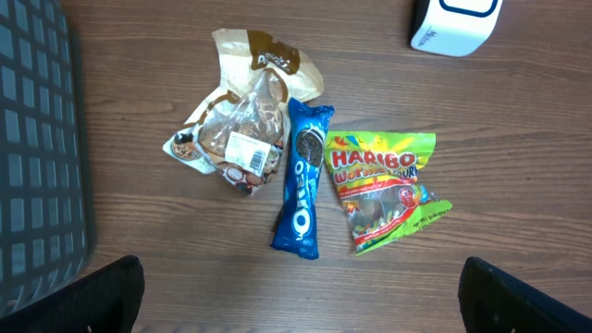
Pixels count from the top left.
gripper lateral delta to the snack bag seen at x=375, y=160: 10.0 centimeters right
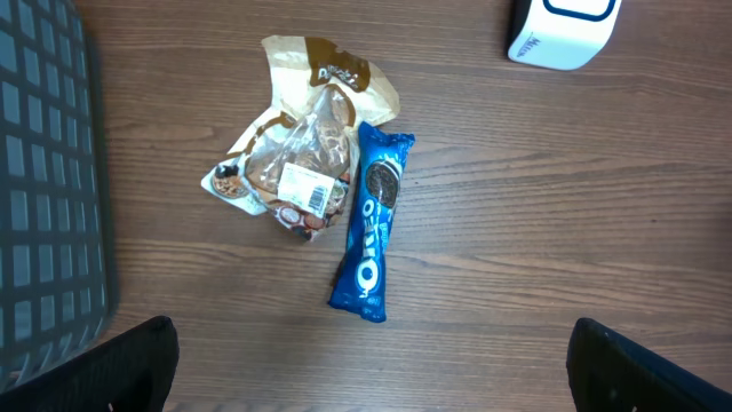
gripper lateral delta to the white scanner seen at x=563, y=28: 19.6 centimeters right
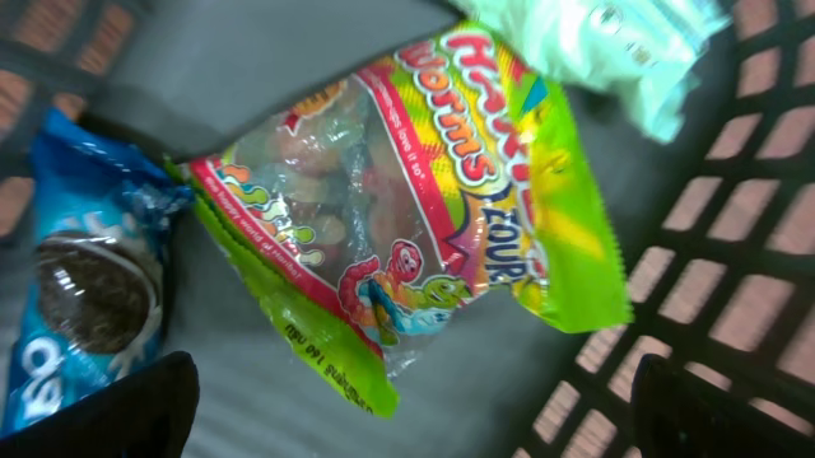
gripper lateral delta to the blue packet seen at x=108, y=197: 10.7 centimeters left
